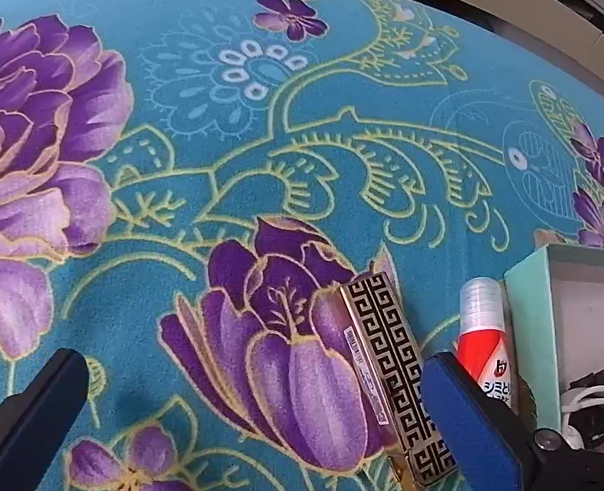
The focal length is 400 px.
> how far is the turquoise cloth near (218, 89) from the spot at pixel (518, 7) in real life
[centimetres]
approx. 129.1 centimetres
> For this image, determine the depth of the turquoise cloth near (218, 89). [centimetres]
approx. 17.7 centimetres
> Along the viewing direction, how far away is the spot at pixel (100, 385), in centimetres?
approx. 11.4 centimetres
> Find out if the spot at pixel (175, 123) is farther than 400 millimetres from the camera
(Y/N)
N
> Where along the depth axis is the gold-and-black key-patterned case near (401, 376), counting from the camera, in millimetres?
approx. 131 millimetres
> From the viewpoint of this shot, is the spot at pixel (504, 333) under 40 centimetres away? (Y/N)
Y
